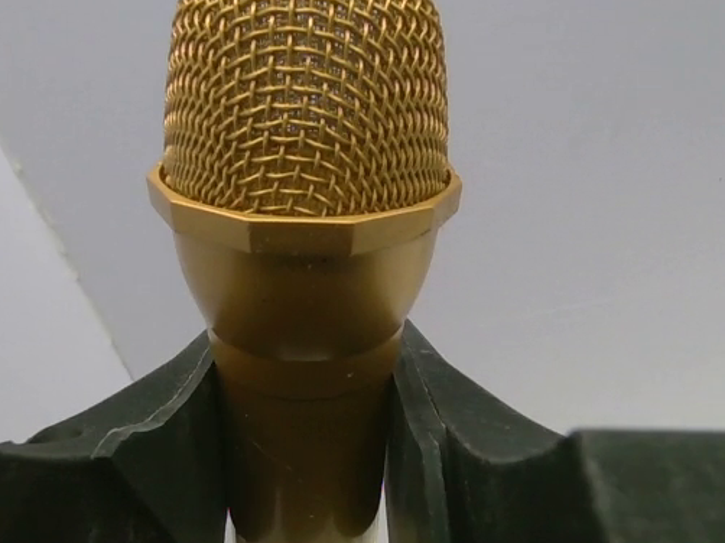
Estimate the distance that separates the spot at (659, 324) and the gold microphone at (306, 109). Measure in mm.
~377 millimetres
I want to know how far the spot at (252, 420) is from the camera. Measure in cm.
~10.0 centimetres
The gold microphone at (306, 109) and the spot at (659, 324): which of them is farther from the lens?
the spot at (659, 324)
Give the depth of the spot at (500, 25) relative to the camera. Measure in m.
~0.295 metres
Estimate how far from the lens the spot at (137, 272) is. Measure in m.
~0.360 metres
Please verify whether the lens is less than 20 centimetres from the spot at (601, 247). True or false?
false
